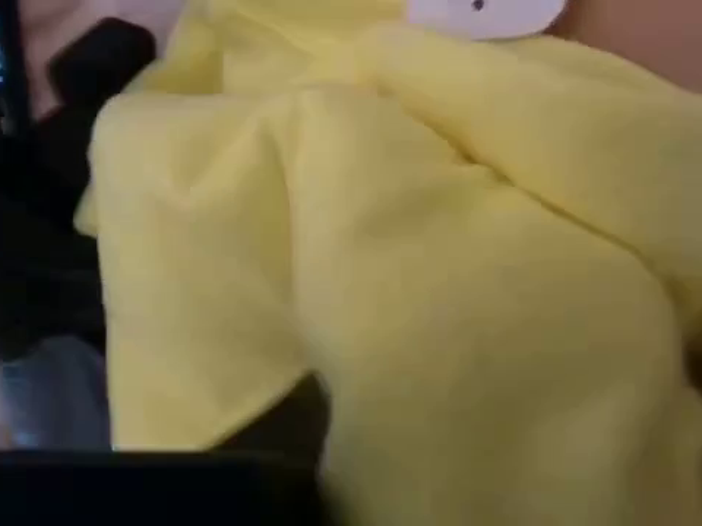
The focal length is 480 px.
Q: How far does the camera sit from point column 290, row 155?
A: 0.100 m from the camera.
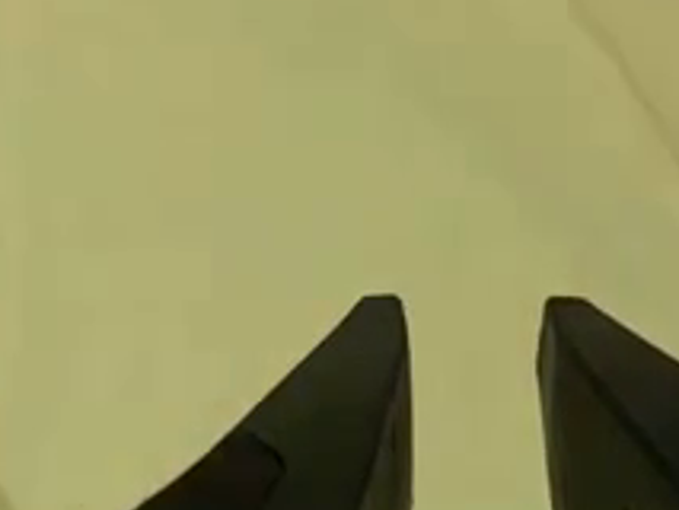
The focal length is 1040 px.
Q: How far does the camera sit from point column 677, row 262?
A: 0.209 m from the camera.
